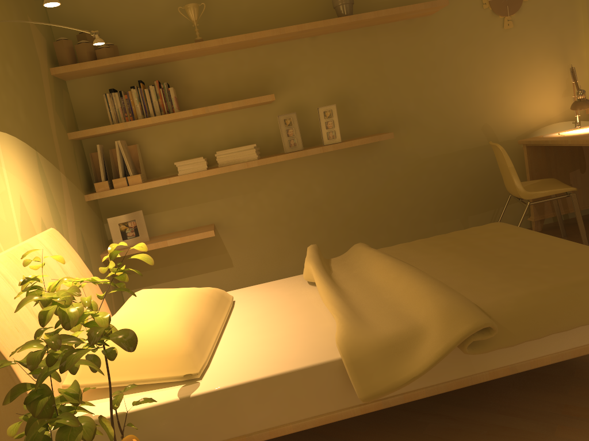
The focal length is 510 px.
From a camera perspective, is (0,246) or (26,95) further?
(26,95)

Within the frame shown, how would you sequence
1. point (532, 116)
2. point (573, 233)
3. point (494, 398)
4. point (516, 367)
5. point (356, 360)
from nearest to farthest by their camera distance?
point (356, 360), point (516, 367), point (494, 398), point (573, 233), point (532, 116)

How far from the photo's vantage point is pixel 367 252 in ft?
8.15

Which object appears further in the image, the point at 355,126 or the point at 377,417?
the point at 355,126

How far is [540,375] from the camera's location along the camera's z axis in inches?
79.0

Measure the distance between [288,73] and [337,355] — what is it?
8.11ft

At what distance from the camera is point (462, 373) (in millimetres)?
1716

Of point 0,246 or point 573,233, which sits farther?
point 573,233

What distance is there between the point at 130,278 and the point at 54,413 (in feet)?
8.96

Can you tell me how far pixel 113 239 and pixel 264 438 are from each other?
2.14m

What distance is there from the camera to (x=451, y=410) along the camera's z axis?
1.90 m

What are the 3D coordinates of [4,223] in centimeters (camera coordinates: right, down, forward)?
(-117, 1, 206)

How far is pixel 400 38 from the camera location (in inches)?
146

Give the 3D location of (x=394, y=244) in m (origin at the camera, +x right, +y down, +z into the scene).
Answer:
(0.77, 0.18, 3.93)

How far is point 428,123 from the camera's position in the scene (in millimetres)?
3827

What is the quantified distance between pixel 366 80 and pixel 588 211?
2130mm

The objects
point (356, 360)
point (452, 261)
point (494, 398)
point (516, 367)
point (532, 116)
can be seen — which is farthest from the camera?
point (532, 116)

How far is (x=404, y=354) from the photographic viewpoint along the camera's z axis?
1605mm

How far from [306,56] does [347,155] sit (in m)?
0.76

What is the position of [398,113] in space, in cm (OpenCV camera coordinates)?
(77, -80, 379)

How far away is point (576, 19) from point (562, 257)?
2.72 metres

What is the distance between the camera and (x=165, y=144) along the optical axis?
3.58 m

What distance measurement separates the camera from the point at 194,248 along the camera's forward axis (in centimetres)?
371
